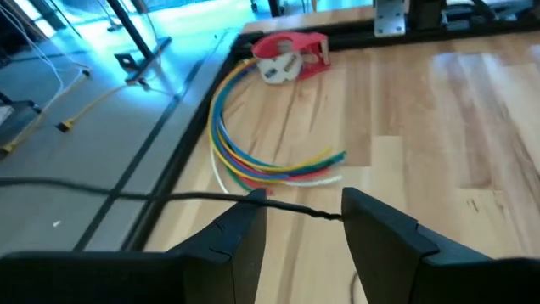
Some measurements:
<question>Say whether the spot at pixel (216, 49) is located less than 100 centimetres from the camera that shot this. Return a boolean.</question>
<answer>False</answer>
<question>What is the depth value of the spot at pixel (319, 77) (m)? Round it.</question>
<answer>Its depth is about 0.49 metres.</answer>
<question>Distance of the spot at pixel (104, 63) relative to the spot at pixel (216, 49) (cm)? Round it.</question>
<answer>Best guess: 133 centimetres.</answer>
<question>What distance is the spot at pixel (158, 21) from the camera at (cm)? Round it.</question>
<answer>That's 331 centimetres.</answer>
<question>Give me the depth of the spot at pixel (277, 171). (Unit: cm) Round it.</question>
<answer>Somewhere near 36 centimetres.</answer>
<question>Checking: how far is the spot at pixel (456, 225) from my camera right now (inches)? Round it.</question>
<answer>It's 11 inches away.</answer>
